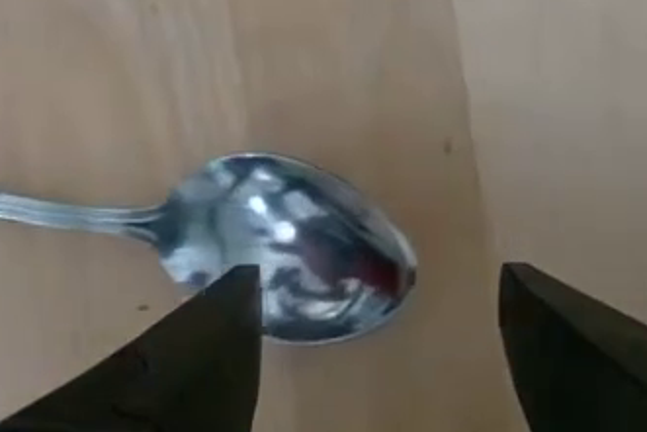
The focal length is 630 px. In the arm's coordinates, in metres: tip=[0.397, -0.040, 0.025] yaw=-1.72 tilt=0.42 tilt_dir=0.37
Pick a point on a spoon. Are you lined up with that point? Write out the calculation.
Spoon: pixel (81, 225)
Where the gripper would land: (389, 275)
Gap right in the image ≈ -0.073 m
Gap up in the image ≈ 0.008 m
Image right, in the arm's axes = (cos(yaw), sin(yaw)) = (cos(-1.72), sin(-1.72)) = (-0.149, -0.989)
Image up, in the arm's axes = (-sin(yaw), cos(yaw)) = (0.989, -0.149)
Move = gap right · image right + gap up · image up = -0.073 · (-0.149, -0.989) + 0.008 · (0.989, -0.149) = (0.019, 0.071) m
Target = tip + move = (0.397, -0.040) + (0.019, 0.071) = (0.416, 0.031) m
Distance to move = √(0.019² + 0.071²) = 0.073 m
Lined up (within 0.02 m)? 0.073 ≥ 0.02, so no
